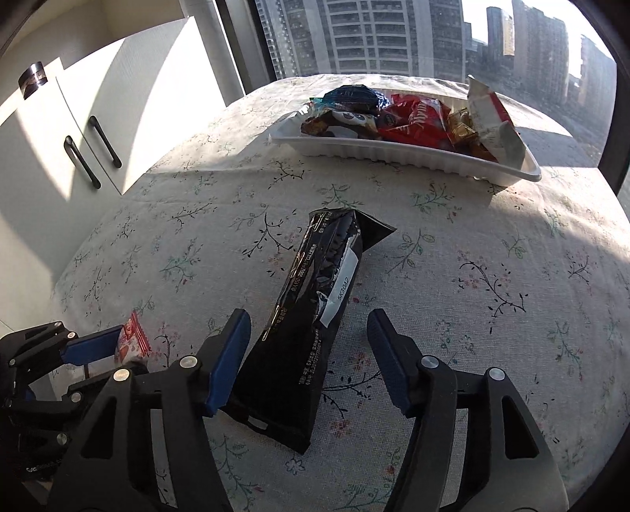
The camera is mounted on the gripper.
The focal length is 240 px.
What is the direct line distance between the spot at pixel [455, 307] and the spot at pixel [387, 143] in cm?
13.8

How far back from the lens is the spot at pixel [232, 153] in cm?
29.1

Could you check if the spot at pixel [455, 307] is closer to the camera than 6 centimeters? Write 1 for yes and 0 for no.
0

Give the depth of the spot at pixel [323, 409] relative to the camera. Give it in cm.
10.2

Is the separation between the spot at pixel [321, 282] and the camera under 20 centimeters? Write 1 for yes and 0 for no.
1

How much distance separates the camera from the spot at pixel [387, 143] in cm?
18.1

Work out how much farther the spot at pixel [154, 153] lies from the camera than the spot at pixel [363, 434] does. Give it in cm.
34.4

